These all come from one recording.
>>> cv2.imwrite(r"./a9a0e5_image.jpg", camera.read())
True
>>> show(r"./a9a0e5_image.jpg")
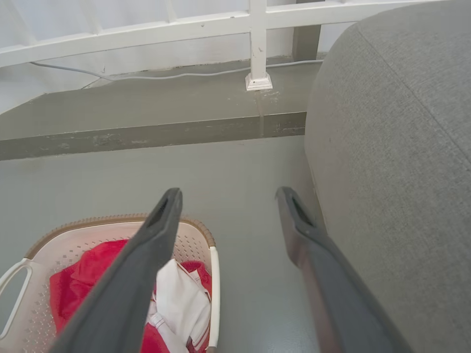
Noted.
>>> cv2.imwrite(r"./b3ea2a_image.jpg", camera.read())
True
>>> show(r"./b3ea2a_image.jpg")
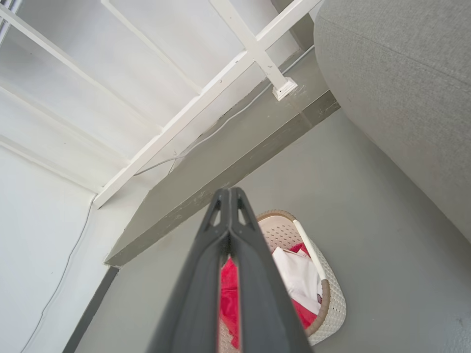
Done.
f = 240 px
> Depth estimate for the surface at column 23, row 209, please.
0.827 m from the camera.
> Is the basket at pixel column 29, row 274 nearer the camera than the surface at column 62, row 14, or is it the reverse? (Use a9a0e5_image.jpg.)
The basket at pixel column 29, row 274 is closer.
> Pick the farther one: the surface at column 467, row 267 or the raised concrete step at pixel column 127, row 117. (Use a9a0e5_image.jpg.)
It's the raised concrete step at pixel column 127, row 117.
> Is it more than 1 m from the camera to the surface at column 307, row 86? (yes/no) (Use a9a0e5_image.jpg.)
no
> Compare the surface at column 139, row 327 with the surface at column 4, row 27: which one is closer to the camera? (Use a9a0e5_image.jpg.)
It's the surface at column 139, row 327.
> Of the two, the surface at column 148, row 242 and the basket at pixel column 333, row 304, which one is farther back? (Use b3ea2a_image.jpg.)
It's the surface at column 148, row 242.
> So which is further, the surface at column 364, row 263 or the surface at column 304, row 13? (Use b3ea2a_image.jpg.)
The surface at column 304, row 13 is further away.
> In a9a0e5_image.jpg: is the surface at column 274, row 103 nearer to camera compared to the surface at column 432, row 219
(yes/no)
no
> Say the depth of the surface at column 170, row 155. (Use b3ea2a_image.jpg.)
About 1.120 m from the camera.
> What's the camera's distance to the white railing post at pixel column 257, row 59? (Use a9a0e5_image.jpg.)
Somewhere near 0.638 m.
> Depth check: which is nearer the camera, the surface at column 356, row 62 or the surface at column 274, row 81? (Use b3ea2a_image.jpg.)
Looks like the surface at column 356, row 62.
